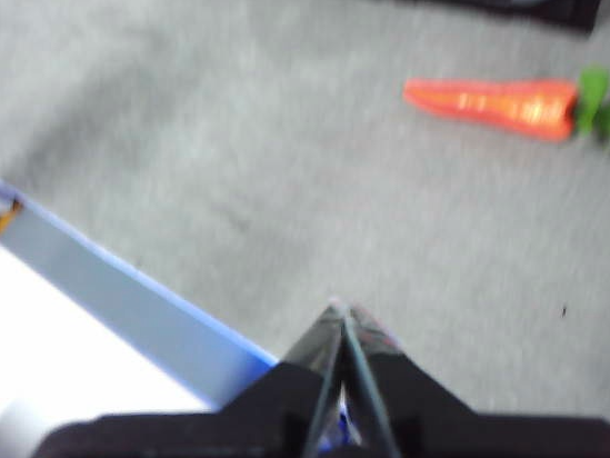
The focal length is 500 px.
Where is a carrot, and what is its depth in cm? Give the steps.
Position in the image: (533, 108)
Endpoints: (423, 109), (572, 110)
Size in pixels = √((572 − 423)² + (110 − 109)²) = 149 px
Physical size ≈ 11.9 cm
Depth = focal length × physical size / size in pixels = 500 × 11.9 / 149 = 39.9 cm
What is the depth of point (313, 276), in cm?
39.8
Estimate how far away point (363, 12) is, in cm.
50.5
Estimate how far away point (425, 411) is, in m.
0.08
